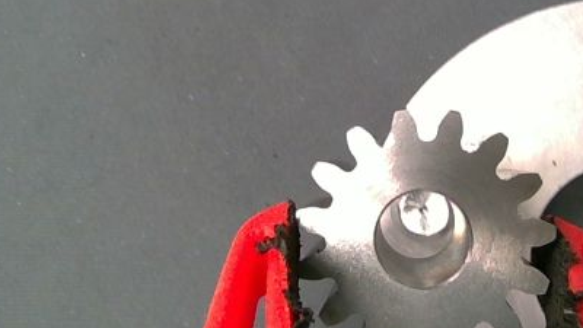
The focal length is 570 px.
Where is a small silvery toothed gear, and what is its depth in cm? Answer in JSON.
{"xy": [407, 282], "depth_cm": 8.7}
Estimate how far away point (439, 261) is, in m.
0.09
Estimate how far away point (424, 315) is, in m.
0.09
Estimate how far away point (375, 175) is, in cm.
8.8
